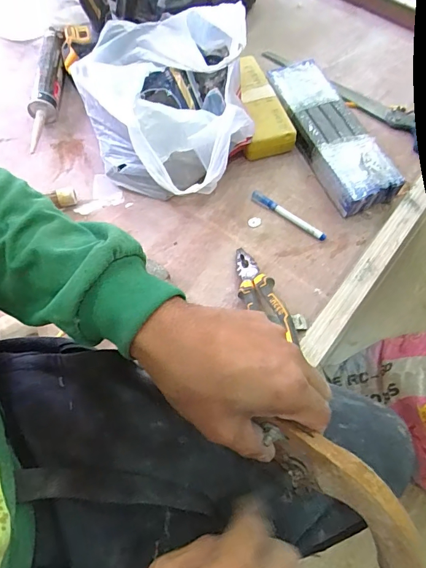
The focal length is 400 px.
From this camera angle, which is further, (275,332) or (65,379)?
(65,379)

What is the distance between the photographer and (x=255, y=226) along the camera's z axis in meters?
0.649

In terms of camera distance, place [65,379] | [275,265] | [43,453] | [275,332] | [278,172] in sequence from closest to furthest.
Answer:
1. [275,332]
2. [43,453]
3. [65,379]
4. [275,265]
5. [278,172]

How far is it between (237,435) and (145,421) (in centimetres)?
11.5

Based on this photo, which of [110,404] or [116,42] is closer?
[110,404]

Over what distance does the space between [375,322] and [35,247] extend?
90.1 cm

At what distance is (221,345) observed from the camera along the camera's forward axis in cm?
25.5

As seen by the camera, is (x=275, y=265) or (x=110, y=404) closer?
(x=110, y=404)

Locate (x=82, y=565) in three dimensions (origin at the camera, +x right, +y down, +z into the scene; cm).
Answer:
(-10.6, 23.0, 32.5)

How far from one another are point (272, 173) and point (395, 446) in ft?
1.590

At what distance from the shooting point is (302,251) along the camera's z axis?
63.2cm

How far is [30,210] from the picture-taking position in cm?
28.4

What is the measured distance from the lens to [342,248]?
636 millimetres

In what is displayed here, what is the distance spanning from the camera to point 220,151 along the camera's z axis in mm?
574

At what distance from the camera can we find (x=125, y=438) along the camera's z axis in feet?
1.155

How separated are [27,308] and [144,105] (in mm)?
408

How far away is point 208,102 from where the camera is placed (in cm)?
63.8

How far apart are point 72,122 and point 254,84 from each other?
0.346m

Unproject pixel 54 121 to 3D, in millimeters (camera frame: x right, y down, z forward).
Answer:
(-295, -302, 741)

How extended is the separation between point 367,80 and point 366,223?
1.188ft

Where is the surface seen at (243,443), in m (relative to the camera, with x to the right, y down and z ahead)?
(0.022, 0.114, 0.284)

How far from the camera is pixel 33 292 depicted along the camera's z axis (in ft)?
0.926

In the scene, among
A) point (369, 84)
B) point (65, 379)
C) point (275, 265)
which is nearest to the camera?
point (65, 379)
